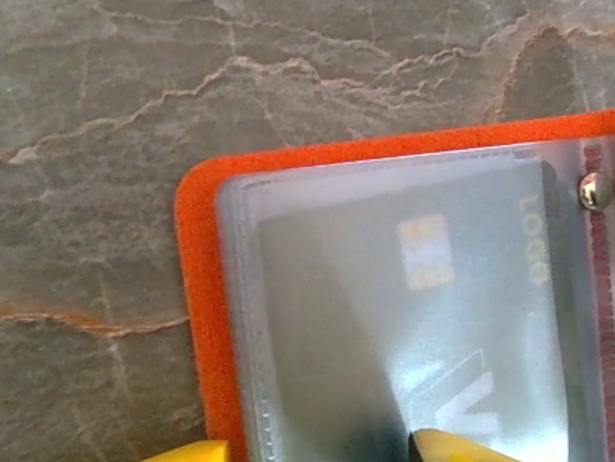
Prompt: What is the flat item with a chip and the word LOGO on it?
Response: A bank card

Prompt: What's the depth of pixel (376, 376) in this frame? Measure in millimeters.
Response: Looks like 94 mm.

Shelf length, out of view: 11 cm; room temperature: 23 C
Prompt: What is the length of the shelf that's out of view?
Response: 11 cm

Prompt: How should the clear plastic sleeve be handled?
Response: Grip it gently by an edge so the plastic doesn't crease or tear.

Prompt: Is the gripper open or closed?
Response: Open

